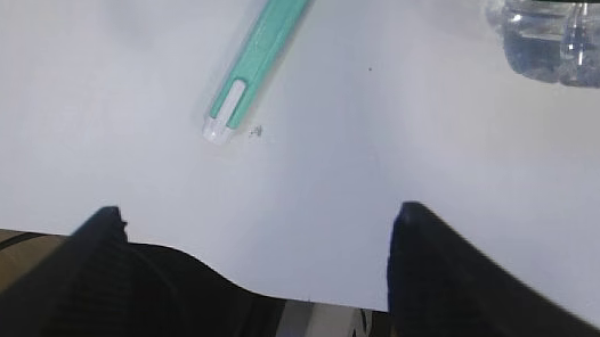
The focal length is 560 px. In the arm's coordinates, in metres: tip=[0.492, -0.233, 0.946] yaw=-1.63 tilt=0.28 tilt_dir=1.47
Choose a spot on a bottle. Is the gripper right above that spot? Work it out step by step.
Bottle: pixel (562, 10)
Spot straight below the gripper: (339, 30)
Error right in the image ≈ 0.077 m
Error up in the image ≈ 0.027 m
Image right, in the arm's axes = (cos(yaw), sin(yaw)) = (cos(-1.63), sin(-1.63)) = (-0.059, -0.998)
Image up, in the arm's axes = (-sin(yaw), cos(yaw)) = (0.998, -0.059)
Move = error right × image right + error up × image up = 0.077 × (-0.059, -0.998) + 0.027 × (0.998, -0.059) = (0.022, -0.078) m
New position = tip + move = (0.492, -0.233) + (0.022, -0.078) = (0.514, -0.311) m
Distance to move = √(0.022² + (-0.078)²) = 0.081 m
Lined up (within 0.02 m)? 0.081 ≥ 0.02, so no
